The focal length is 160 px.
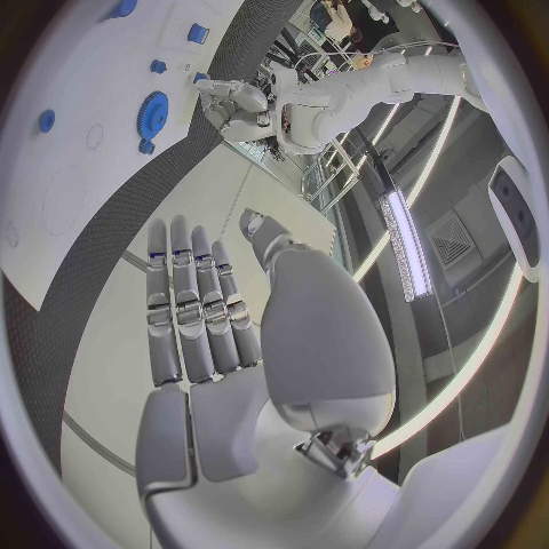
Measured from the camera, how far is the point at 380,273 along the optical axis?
2.06 meters

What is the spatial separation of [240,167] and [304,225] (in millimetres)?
726

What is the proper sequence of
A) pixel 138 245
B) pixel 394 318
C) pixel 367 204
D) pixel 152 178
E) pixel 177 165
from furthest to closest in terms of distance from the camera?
1. pixel 367 204
2. pixel 394 318
3. pixel 138 245
4. pixel 177 165
5. pixel 152 178

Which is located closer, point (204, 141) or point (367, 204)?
point (204, 141)

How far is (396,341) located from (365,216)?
5.559 ft

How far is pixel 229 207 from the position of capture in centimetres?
123.0

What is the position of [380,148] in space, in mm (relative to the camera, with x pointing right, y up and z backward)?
(2480, 2265, -2505)

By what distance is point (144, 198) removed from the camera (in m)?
0.25

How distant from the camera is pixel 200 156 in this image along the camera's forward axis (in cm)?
45.3

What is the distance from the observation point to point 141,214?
0.26 meters

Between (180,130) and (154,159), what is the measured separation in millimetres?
76

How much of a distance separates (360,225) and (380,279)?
852 mm

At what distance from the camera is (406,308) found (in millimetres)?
1589

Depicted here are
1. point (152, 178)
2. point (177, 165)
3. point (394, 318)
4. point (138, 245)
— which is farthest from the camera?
point (394, 318)

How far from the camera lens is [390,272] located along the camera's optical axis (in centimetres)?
187.6

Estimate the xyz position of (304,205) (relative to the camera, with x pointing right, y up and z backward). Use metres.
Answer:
(0.334, 0.522, -1.388)

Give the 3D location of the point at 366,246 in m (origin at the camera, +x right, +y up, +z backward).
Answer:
(1.604, 0.370, -2.259)

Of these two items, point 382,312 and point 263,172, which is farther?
point 382,312

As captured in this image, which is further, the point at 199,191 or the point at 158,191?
the point at 199,191

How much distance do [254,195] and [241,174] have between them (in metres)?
0.18

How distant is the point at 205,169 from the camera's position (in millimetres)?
1129

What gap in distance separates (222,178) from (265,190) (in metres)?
0.38

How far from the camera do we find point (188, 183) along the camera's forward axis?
43.56 inches
